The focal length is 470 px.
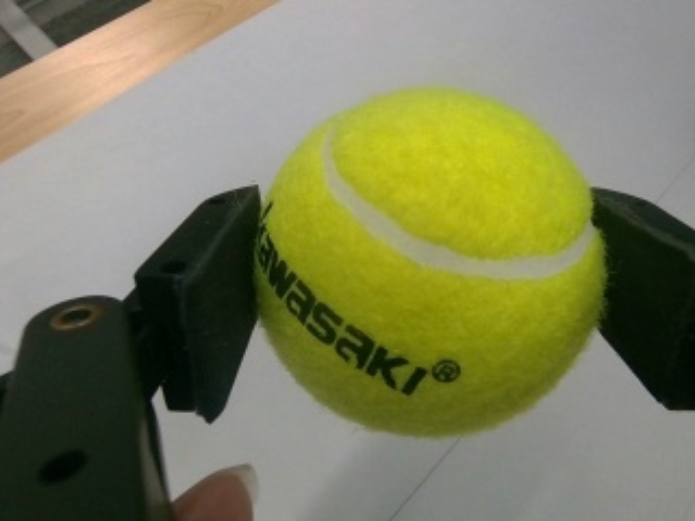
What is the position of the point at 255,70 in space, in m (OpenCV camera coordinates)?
(-0.062, -0.130, 0.328)

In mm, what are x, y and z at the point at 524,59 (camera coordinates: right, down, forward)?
(126, -143, 325)

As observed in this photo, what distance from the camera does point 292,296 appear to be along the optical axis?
89 millimetres

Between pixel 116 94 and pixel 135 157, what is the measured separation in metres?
0.091

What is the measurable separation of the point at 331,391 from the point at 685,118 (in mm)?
331

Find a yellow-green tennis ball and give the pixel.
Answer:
(428,259)

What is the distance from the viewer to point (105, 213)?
27.9cm

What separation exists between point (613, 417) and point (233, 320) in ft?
0.657

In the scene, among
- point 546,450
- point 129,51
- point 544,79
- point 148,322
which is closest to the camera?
point 148,322

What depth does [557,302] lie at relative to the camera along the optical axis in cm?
8.0

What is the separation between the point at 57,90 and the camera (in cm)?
36.1

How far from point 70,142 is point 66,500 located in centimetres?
30.9

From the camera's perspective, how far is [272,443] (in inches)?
8.48

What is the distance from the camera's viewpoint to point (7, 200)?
0.288m

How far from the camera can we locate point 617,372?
22.2 centimetres

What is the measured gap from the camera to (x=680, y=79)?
0.311 m

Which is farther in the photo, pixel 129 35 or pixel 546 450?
pixel 129 35

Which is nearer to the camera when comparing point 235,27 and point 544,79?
point 544,79
